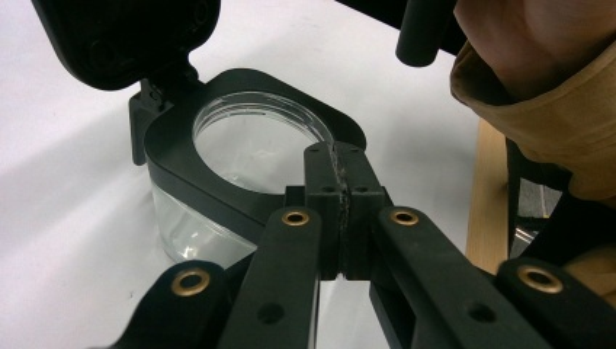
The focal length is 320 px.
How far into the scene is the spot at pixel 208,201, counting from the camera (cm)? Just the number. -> 9.4
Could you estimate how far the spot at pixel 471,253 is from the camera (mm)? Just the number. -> 231
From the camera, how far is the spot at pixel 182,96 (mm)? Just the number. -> 135
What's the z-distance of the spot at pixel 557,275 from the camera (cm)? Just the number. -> 5.9
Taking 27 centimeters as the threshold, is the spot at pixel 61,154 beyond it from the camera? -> No.
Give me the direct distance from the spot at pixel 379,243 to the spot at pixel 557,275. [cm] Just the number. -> 3.4
